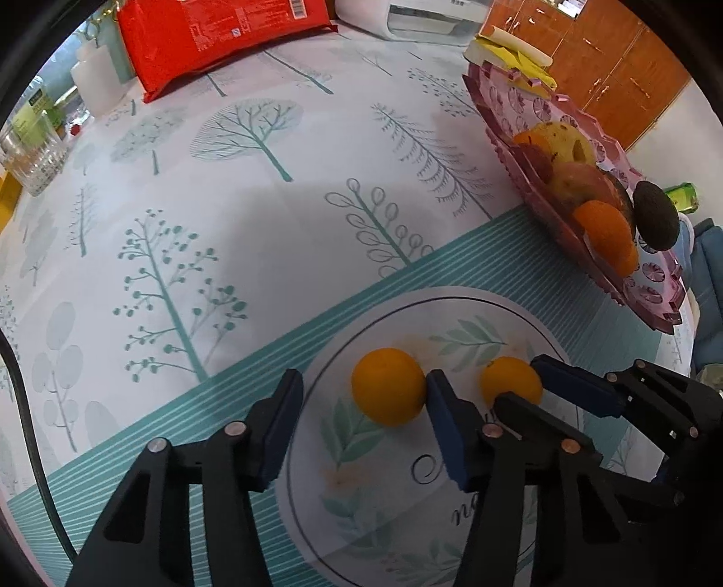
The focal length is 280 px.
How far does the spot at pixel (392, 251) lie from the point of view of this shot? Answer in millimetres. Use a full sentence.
The distance from the camera to the spot at pixel (392, 251) is 157 mm.

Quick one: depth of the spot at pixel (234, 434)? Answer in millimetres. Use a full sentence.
The camera is separated from the spot at pixel (234, 434) by 71 mm.

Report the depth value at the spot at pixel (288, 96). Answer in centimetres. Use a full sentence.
The spot at pixel (288, 96) is at a depth of 19.5 cm.

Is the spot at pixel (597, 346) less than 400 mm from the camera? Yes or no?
yes

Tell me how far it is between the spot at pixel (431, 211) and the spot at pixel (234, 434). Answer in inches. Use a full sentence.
The distance of the spot at pixel (431, 211) from the spot at pixel (234, 434) is about 6.5 in.

